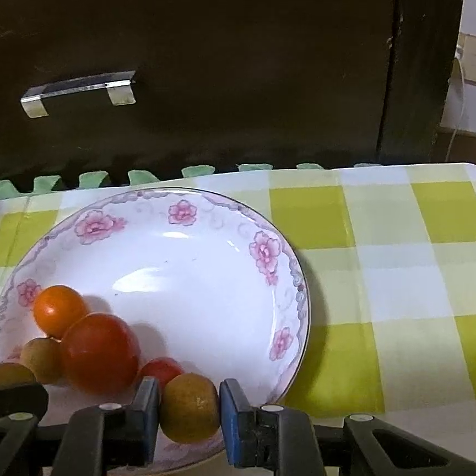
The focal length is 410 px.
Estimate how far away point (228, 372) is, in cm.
22.0
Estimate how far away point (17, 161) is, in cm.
34.5
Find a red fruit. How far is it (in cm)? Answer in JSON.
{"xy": [101, 349], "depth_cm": 20.1}
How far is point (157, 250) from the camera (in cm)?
27.4
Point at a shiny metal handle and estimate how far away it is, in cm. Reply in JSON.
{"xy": [116, 82], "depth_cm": 25.8}
